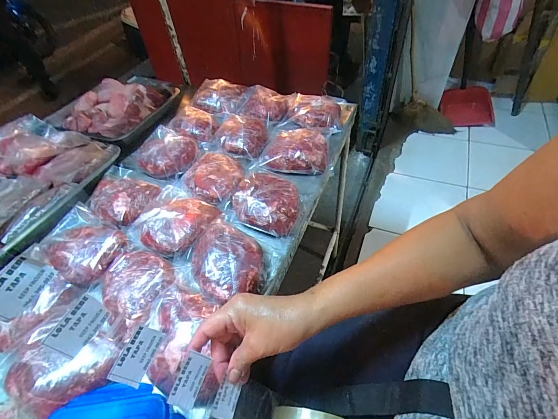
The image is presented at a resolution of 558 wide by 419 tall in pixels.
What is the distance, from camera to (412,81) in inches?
66.82

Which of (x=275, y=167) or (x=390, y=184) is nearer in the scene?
(x=275, y=167)

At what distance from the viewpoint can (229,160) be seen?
625 mm

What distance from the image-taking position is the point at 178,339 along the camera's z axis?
386 millimetres

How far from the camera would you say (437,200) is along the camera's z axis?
4.741 feet

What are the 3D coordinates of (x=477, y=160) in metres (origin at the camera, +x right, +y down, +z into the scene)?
(1.039, -0.255, 1.590)

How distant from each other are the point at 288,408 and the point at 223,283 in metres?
0.187

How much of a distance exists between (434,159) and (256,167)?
54.70 inches

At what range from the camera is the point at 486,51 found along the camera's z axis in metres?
1.728

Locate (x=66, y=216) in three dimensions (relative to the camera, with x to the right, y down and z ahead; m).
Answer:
(-0.388, 0.012, 0.557)

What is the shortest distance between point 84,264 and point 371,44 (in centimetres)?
139.5

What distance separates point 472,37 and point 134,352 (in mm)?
2071

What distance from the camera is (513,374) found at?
0.672ft

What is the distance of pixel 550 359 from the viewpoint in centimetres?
18.1

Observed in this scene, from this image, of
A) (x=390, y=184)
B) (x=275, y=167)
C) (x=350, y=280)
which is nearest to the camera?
(x=350, y=280)

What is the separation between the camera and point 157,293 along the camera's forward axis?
0.439 metres

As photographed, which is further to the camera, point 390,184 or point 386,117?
point 386,117

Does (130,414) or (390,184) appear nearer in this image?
(130,414)

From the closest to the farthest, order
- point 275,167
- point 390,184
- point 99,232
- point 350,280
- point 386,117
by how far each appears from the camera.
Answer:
point 350,280 → point 99,232 → point 275,167 → point 390,184 → point 386,117

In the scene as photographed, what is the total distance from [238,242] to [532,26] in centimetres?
212.3

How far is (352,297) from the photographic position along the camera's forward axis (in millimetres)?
322

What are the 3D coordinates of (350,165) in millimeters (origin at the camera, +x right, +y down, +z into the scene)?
(409, -252, 1747)

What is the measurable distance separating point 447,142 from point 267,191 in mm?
1622
